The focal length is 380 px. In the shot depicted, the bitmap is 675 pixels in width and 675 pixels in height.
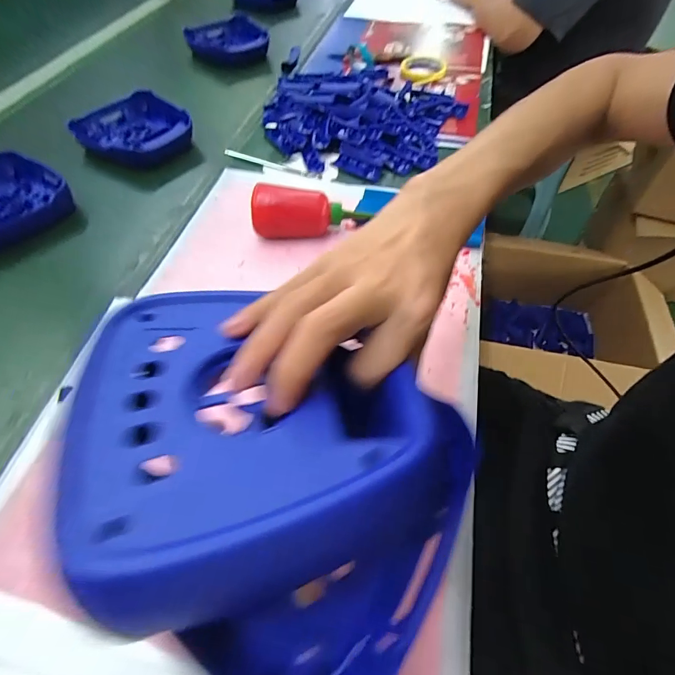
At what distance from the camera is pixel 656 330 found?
100.2 centimetres

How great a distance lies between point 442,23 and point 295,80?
1.552ft

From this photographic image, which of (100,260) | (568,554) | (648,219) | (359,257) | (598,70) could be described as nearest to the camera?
(359,257)

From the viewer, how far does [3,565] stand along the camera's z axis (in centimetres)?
30.3

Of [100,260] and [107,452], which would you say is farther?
[100,260]

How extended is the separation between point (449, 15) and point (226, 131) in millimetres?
632

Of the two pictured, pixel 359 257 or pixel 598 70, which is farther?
pixel 598 70

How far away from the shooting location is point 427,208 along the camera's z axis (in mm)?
229

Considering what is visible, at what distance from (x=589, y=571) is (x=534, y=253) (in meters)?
0.910

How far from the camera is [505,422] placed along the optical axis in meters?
0.544

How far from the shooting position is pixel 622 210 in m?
1.306

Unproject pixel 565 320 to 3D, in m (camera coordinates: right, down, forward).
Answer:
(0.732, -0.054, 1.226)

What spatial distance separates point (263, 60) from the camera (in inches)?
34.13

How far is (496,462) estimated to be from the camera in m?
0.532

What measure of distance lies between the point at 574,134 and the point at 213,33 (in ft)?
3.117

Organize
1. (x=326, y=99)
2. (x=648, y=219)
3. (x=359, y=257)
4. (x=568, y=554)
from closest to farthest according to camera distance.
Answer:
(x=359, y=257), (x=568, y=554), (x=326, y=99), (x=648, y=219)

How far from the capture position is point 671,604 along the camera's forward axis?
1.295 ft

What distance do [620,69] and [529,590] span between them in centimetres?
52.1

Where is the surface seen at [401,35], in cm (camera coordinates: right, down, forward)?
(16.0, -76.1, 96.1)

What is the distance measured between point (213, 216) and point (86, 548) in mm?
480

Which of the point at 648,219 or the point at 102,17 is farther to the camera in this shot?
the point at 102,17

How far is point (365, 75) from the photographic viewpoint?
715 millimetres

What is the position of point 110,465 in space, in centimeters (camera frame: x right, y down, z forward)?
(-9.0, 5.1, 15.1)
